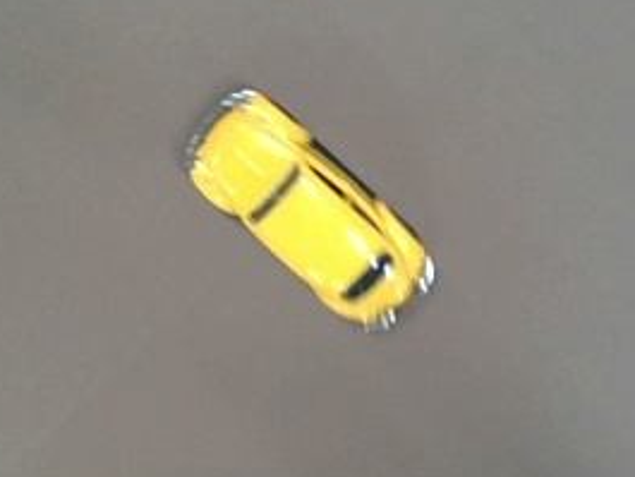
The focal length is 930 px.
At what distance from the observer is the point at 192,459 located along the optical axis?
16.75 inches

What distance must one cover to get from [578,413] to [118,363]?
20.6cm

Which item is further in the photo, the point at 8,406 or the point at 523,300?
the point at 8,406

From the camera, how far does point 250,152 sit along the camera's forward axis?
1.209 feet

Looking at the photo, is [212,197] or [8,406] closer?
[212,197]

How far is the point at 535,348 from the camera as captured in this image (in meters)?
0.40

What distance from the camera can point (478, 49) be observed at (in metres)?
0.38

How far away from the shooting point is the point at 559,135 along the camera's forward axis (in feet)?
1.25

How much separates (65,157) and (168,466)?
0.491 feet

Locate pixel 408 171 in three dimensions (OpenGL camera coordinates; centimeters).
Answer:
(3.8, 2.8, -39.1)

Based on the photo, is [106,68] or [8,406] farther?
[8,406]

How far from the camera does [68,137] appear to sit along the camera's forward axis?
0.40 m

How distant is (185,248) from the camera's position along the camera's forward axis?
407 mm

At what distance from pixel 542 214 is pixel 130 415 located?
20.5cm

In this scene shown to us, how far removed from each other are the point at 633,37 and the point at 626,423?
0.529 feet

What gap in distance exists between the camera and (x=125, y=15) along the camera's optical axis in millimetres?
390

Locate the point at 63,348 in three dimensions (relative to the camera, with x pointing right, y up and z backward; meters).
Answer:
(-0.117, -0.051, -0.421)

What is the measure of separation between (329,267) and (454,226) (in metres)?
0.06

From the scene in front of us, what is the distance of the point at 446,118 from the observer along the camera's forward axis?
0.39m

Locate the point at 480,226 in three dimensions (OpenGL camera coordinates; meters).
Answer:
(0.068, 0.005, -0.392)

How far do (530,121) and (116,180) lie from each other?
0.18 metres
